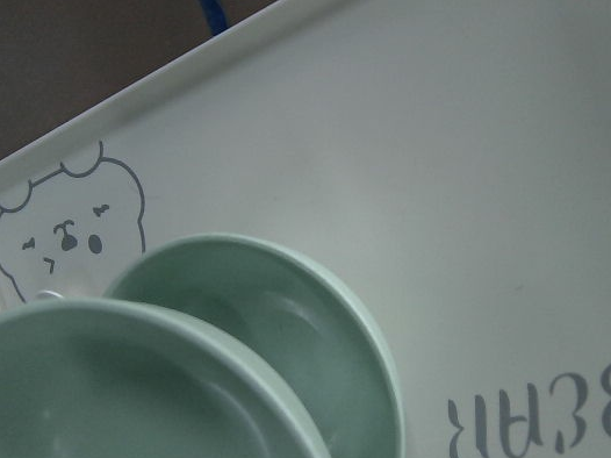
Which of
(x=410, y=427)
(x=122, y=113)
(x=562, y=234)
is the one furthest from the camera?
(x=122, y=113)

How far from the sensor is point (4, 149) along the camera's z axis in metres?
0.304

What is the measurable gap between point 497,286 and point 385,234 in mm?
50

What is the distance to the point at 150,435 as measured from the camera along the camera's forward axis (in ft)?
0.622

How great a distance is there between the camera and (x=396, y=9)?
223mm

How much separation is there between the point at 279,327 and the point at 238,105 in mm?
104

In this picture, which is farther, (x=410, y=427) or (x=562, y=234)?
(x=410, y=427)

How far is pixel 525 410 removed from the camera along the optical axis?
0.215m

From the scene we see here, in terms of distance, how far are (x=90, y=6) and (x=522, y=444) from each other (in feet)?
0.951

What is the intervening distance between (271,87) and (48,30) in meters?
0.137

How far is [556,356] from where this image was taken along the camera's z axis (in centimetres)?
21.0

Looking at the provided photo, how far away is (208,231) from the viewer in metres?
0.259

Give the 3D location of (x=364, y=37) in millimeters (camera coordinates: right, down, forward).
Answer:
(25, -81, 229)

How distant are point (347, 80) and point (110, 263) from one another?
0.154 meters

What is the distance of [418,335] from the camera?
0.228m

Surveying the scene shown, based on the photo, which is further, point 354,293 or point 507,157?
point 354,293

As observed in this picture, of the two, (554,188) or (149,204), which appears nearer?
(554,188)

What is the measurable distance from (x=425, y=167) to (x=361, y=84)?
45mm

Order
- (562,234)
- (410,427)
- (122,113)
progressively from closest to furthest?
(562,234)
(410,427)
(122,113)

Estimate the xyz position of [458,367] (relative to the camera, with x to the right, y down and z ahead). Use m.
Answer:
(0.063, 0.058, 0.223)

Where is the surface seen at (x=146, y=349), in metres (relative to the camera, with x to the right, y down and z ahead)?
(-0.055, 0.042, 0.184)

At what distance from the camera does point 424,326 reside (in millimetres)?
227

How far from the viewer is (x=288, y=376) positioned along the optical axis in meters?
0.240
